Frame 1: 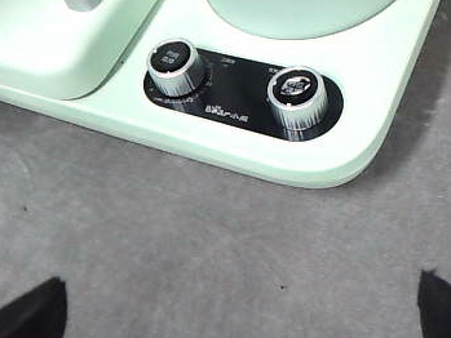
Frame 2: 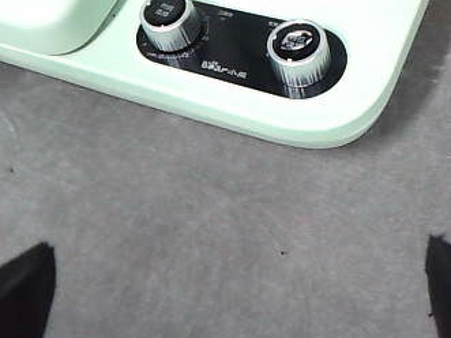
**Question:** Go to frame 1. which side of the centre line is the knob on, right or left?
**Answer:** right

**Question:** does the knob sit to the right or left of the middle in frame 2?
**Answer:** right

